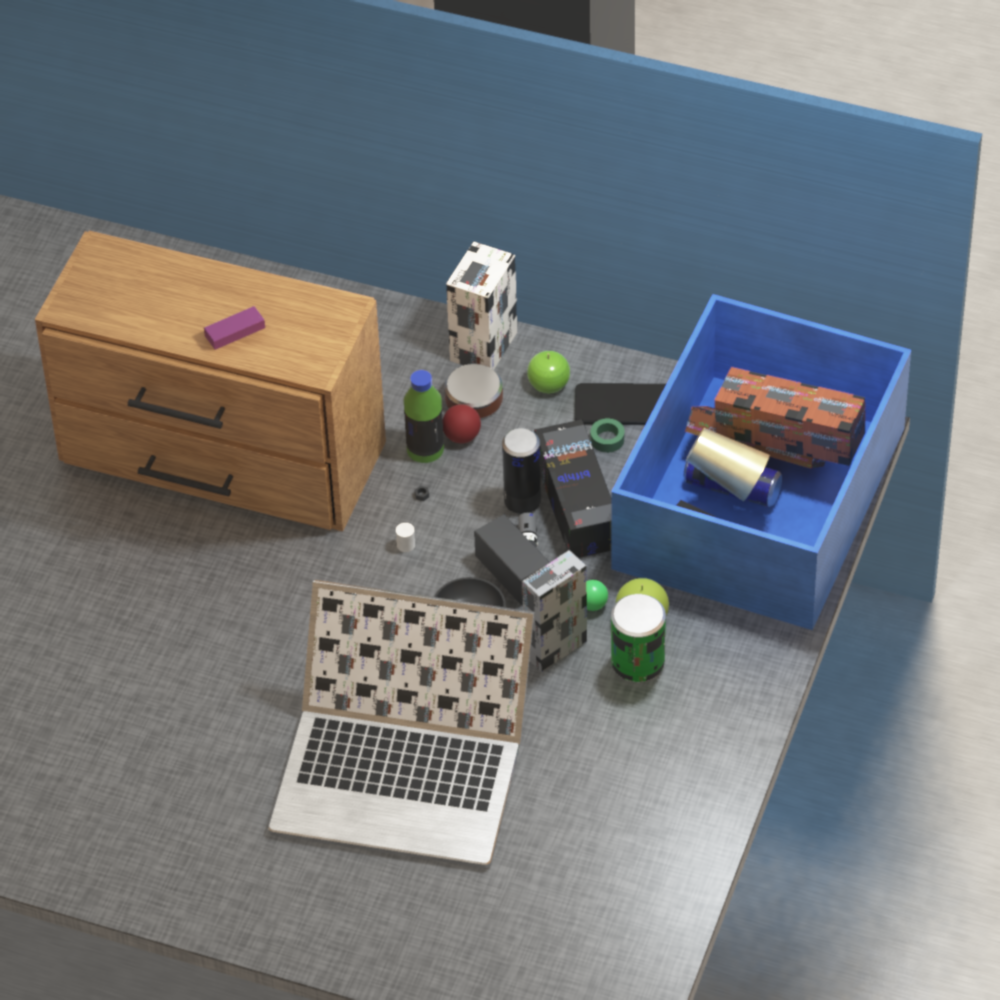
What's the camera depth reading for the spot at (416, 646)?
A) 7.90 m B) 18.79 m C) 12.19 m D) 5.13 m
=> D
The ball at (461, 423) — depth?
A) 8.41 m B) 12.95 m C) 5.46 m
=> C
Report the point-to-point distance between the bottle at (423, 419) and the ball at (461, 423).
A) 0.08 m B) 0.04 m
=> A
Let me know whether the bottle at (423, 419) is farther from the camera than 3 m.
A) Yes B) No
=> A
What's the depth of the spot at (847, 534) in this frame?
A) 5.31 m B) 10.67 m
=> A
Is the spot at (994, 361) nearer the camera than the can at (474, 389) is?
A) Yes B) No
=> B
